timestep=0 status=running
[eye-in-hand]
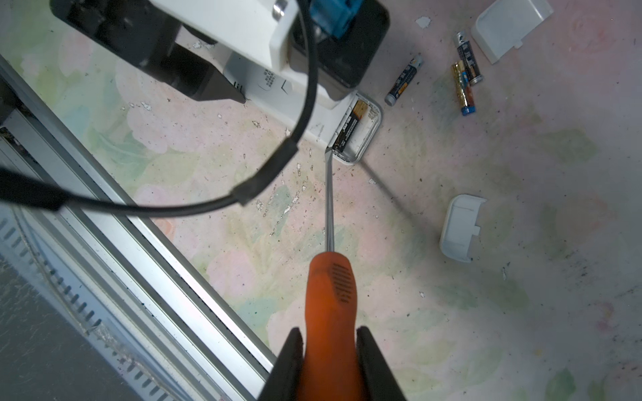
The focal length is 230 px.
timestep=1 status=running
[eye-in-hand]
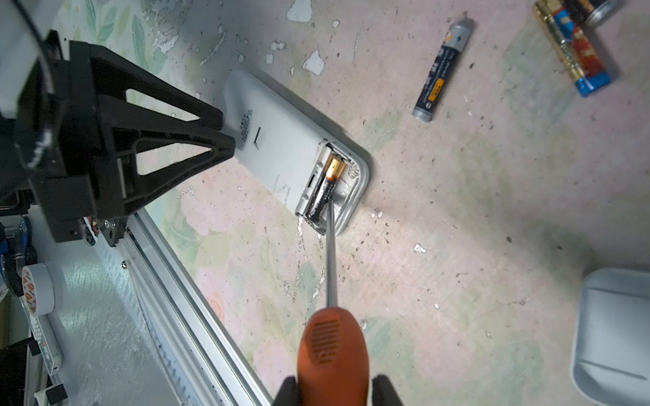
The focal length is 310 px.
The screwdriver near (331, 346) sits 9.1cm from the camera.
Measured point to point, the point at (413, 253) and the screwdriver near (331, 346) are 9.9cm apart.
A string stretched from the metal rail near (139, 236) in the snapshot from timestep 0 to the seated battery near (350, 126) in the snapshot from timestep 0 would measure 23.2cm.
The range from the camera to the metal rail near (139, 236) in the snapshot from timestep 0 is 22.8cm.
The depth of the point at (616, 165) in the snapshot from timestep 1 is 12.4cm.
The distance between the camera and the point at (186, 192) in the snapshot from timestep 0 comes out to 22.2cm.
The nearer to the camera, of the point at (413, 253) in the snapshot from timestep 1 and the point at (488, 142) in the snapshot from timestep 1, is the point at (488, 142) in the snapshot from timestep 1.
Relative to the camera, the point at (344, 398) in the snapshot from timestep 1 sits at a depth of 8.0cm.
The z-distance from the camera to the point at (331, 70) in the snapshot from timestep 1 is 19.9cm.
